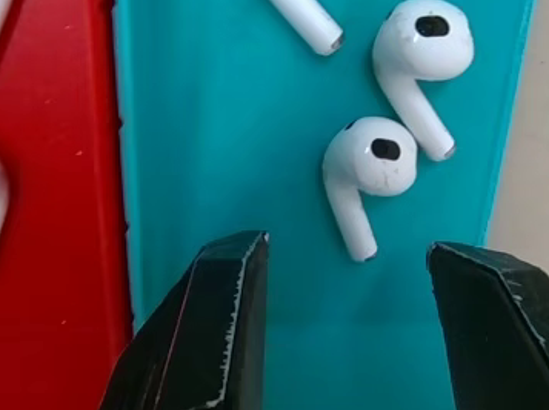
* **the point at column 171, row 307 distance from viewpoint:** 79 mm
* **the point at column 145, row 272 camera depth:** 117 mm
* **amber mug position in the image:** can't see any amber mug
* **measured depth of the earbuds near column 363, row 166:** 106 mm
